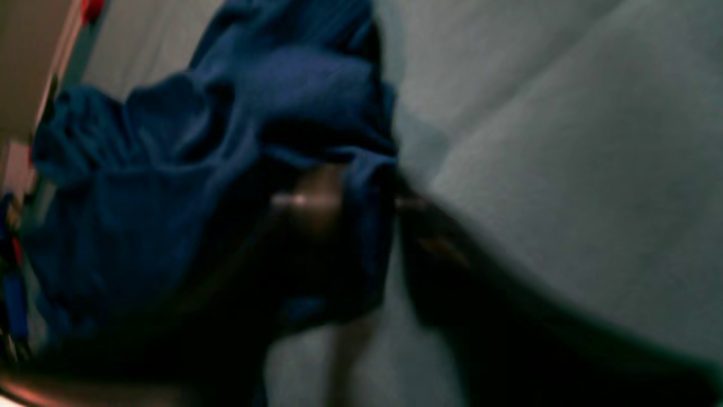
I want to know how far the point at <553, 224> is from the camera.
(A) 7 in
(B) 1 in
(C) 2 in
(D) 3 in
(D)
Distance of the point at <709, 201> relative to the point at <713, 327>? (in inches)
1 in
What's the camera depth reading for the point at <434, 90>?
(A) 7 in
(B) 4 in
(B)
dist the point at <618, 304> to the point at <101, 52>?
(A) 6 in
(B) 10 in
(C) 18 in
(C)
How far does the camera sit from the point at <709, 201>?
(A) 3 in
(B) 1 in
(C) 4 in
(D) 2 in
(A)
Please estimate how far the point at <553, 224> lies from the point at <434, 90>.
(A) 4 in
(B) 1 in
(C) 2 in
(C)
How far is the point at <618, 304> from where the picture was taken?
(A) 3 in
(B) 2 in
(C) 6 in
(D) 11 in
(A)
